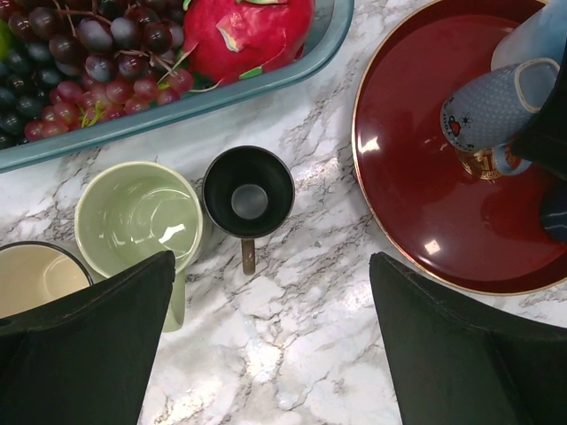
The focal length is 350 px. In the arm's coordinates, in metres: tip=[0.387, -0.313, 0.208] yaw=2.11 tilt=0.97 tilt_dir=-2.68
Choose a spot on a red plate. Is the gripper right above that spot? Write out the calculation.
Red plate: pixel (469, 229)
Going straight down, the gripper lands at: (257, 253)
Offset right in the picture ≈ 0.216 m
Offset up in the picture ≈ 0.022 m
Picture right, in the arm's axes = (cos(yaw), sin(yaw)) = (cos(2.11), sin(2.11)) = (-0.513, 0.858)
Picture up, in the arm's axes = (-sin(yaw), cos(yaw)) = (-0.858, -0.513)
Move = offset right * picture right + offset up * picture up = 0.216 * (-0.513, 0.858) + 0.022 * (-0.858, -0.513) = (-0.130, 0.174) m
New position = tip + move = (0.387, -0.313) + (-0.130, 0.174) = (0.257, -0.139) m
Length of the move = sqrt((-0.130)^2 + 0.174^2) = 0.217 m
Lined up (within 0.02 m)? 0.217 >= 0.02, so no
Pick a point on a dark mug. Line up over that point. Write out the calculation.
Dark mug: pixel (249, 189)
Going straight down, the gripper lands at: (257, 253)
Offset right in the picture ≈ -0.008 m
Offset up in the picture ≈ 0.060 m
Picture right, in the arm's axes = (cos(yaw), sin(yaw)) = (cos(2.11), sin(2.11)) = (-0.513, 0.858)
Picture up, in the arm's axes = (-sin(yaw), cos(yaw)) = (-0.858, -0.513)
Move = offset right * picture right + offset up * picture up = -0.008 * (-0.513, 0.858) + 0.060 * (-0.858, -0.513) = (-0.047, -0.038) m
New position = tip + move = (0.387, -0.313) + (-0.047, -0.038) = (0.340, -0.351) m
Length of the move = sqrt((-0.047)^2 + (-0.038)^2) = 0.060 m
Lined up before the move (within 0.02 m)? 0.060 >= 0.02, so no
